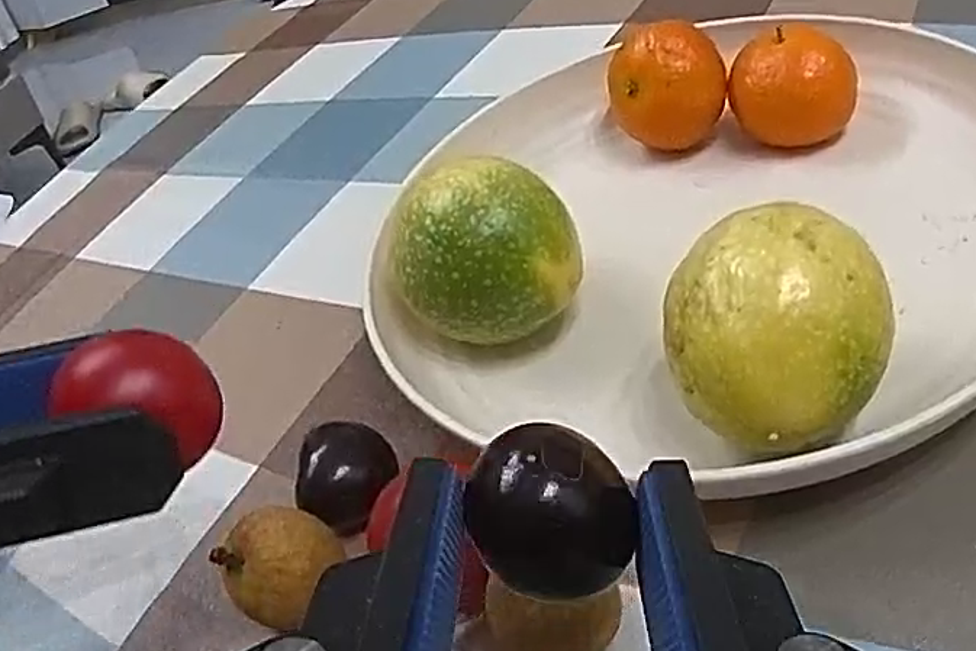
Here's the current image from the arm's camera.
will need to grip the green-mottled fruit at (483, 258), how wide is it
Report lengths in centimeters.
Best guess: 5.6 centimeters.

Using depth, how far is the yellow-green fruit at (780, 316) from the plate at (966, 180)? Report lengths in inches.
Best guess: 5.0 inches.

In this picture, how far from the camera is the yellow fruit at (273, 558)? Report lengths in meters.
Somewhere near 0.192 meters.

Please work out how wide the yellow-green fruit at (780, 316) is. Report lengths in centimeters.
Around 5.2 centimeters, I'd say.

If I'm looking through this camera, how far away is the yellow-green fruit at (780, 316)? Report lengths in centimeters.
17.9 centimeters.

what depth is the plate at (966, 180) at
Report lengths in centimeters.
26.3 centimeters from the camera.

